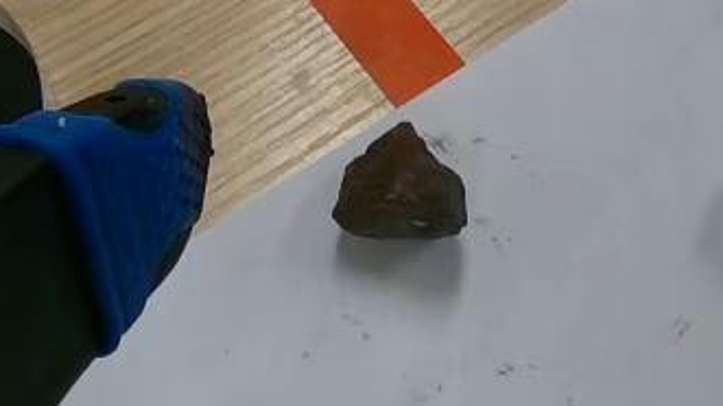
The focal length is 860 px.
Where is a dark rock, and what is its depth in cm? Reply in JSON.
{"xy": [400, 193], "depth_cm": 16.3}
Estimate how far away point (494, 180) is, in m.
0.184
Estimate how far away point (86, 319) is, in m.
0.094
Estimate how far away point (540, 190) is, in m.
0.184
